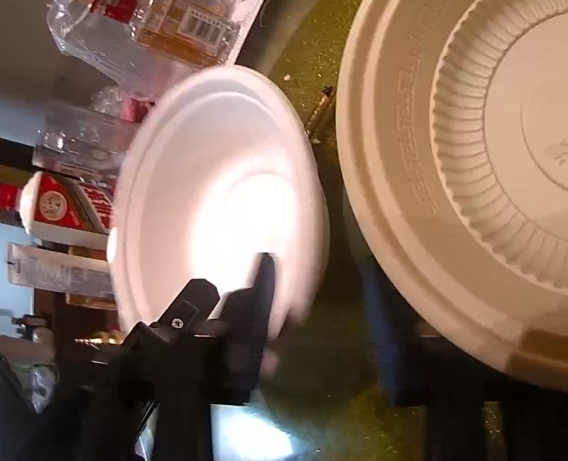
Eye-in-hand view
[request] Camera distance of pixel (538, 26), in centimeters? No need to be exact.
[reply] Maybe 8 centimeters.
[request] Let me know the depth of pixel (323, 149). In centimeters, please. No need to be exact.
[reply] 17 centimeters.
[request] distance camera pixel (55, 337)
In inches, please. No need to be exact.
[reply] Looks like 40 inches.
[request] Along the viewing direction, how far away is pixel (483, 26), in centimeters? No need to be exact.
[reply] 9 centimeters, roughly.
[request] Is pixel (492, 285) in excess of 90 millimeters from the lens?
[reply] Nope.
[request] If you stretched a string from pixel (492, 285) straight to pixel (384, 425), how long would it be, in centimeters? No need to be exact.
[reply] Roughly 9 centimeters in a straight line.
